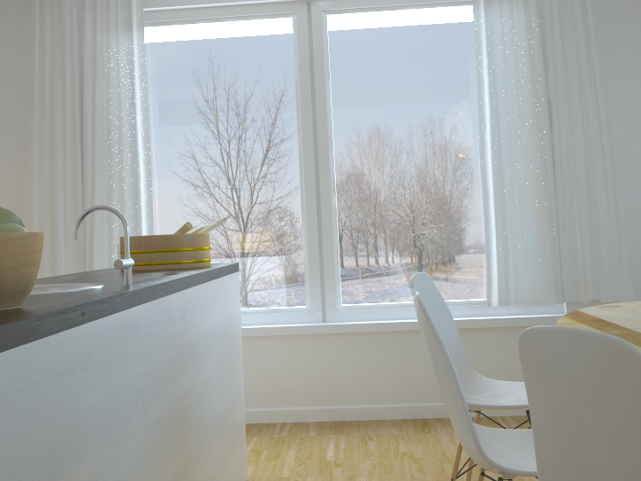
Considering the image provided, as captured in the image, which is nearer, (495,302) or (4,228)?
(4,228)

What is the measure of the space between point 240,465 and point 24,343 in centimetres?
225

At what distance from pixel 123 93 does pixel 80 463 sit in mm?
3365

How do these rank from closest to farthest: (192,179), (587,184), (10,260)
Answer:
(10,260), (587,184), (192,179)

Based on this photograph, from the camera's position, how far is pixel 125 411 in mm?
1774

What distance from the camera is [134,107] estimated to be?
4516 mm

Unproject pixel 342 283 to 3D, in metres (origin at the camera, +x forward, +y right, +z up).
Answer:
(4.64, 0.13, -0.25)

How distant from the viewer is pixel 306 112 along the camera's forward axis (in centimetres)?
461

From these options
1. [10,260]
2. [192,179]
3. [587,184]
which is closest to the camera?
[10,260]

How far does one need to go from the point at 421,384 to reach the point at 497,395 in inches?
64.4

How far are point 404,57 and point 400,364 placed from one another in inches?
70.5

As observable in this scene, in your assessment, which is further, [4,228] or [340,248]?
[340,248]

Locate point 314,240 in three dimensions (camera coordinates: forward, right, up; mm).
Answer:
(4617, -37, 5)

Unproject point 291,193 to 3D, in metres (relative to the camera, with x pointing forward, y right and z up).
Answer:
(4.65, -0.17, 0.28)

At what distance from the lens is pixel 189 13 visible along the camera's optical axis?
4.63 m

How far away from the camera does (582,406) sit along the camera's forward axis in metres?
1.26

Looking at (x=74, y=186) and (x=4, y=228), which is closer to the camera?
(x=4, y=228)

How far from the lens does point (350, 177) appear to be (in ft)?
15.2

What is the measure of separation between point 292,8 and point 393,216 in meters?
1.39

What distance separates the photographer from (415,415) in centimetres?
453

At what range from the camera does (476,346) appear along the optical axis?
4.52 metres

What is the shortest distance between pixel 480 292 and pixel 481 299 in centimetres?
4

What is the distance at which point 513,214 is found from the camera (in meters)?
4.40
